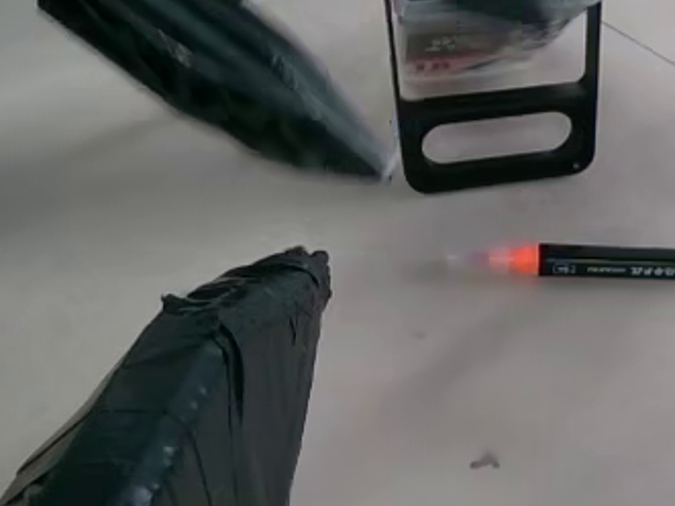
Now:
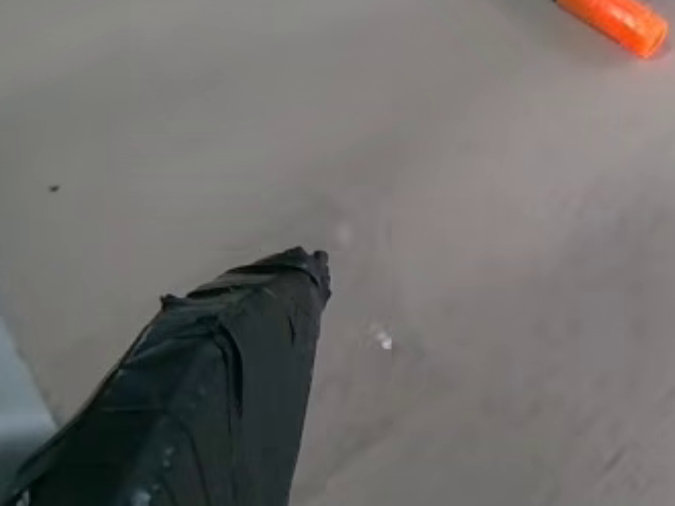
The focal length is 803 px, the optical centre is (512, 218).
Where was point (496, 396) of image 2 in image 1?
out of view
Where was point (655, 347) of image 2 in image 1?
out of view
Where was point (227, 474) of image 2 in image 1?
on the gripper
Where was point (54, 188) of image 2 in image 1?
out of view
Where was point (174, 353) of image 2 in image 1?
on the gripper
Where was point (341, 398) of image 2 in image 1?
out of view
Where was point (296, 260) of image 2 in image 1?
on the gripper
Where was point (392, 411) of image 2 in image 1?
out of view
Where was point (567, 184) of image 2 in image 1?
out of view
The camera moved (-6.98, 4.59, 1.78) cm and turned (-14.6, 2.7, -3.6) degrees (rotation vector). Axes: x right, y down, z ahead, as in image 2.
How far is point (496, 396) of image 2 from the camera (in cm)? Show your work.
Match in image 1: out of view, so can't triangulate
Depth by eye: about 15.4 cm
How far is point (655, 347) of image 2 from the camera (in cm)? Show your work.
Match in image 1: out of view, so can't triangulate
Depth by eye: about 16.2 cm
